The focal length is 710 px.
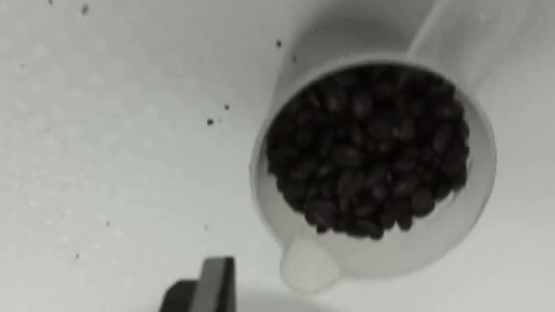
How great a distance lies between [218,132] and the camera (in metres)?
0.332

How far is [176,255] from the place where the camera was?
36.0 centimetres

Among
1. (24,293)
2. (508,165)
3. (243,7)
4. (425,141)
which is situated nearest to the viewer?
(425,141)

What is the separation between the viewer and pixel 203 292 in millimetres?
138

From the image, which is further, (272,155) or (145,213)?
(145,213)

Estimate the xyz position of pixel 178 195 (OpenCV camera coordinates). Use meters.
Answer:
(-0.048, 0.020, 0.347)

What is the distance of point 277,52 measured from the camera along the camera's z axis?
317 millimetres

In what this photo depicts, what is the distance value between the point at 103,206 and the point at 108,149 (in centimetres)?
3.1

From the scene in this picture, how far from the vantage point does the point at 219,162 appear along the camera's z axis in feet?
1.112

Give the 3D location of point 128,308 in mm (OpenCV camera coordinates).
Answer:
(-79, 81, 375)

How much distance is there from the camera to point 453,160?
0.263 meters

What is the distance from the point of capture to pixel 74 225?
1.162 ft

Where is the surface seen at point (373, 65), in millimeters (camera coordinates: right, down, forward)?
(34, -32, 255)

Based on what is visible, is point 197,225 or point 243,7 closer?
point 243,7

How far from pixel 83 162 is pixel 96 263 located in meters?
0.057

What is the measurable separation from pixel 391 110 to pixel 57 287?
209mm

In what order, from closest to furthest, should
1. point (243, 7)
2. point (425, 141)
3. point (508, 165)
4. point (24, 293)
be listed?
point (425, 141)
point (243, 7)
point (508, 165)
point (24, 293)

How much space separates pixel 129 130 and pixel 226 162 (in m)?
0.047

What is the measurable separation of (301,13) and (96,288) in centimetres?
17.7

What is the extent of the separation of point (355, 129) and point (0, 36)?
16.4cm

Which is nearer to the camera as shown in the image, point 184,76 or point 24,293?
point 184,76

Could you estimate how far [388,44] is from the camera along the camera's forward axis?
1.033 feet

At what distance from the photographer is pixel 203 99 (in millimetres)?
326
